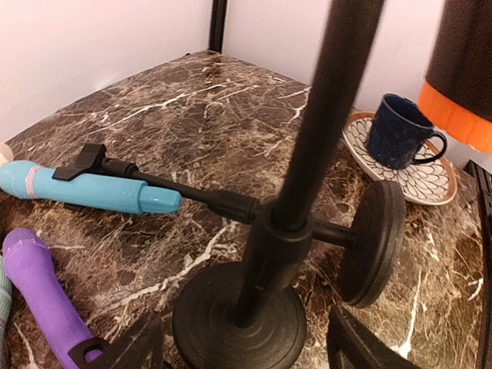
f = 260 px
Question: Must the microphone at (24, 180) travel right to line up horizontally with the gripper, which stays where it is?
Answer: yes

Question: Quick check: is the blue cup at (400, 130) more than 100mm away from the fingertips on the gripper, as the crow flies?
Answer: yes

